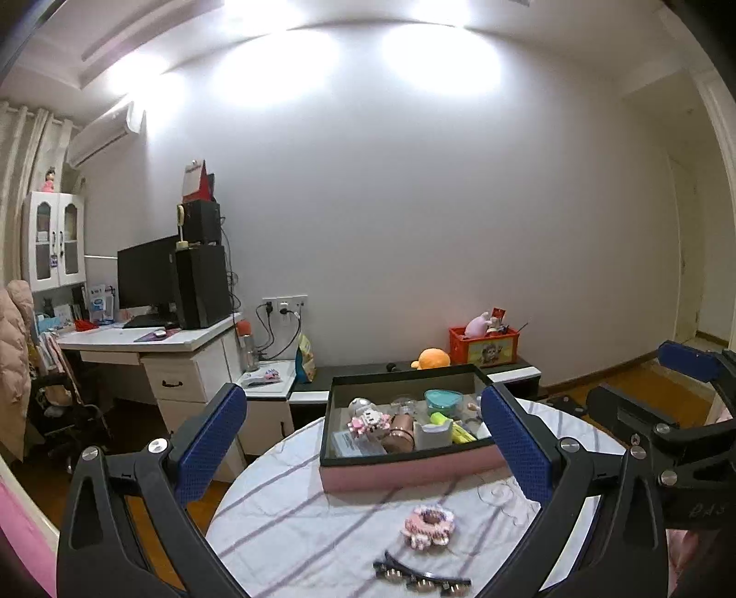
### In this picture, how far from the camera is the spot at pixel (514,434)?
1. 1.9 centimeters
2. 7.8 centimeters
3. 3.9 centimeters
2

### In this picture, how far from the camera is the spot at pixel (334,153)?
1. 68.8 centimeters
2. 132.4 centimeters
2

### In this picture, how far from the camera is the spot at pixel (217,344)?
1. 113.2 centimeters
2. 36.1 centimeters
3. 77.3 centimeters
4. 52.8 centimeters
1

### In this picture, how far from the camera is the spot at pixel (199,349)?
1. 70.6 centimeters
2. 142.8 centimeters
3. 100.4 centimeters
3

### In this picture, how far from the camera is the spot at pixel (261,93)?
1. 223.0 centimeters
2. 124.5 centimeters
2

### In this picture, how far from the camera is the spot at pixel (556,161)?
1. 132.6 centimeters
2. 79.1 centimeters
1

